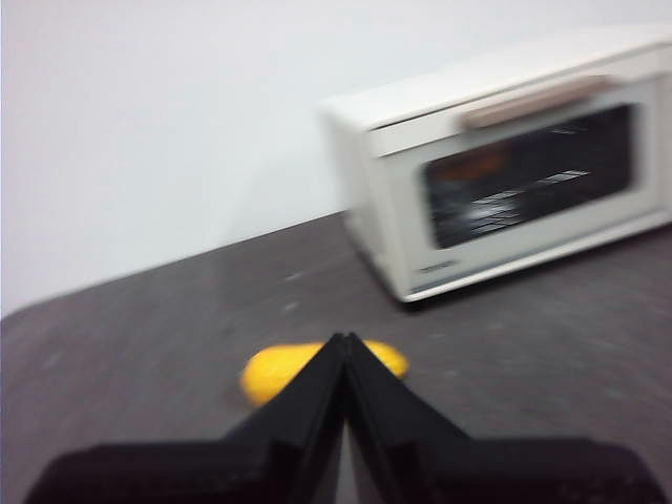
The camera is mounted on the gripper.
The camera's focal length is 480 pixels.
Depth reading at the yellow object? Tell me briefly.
About 39 cm from the camera.
